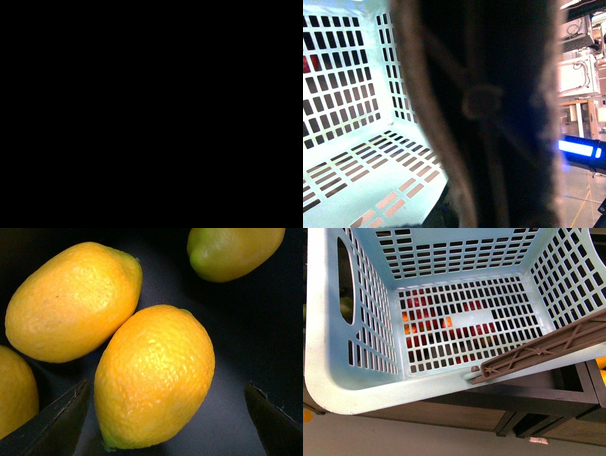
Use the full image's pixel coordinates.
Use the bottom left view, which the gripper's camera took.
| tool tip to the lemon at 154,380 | 20 mm. |
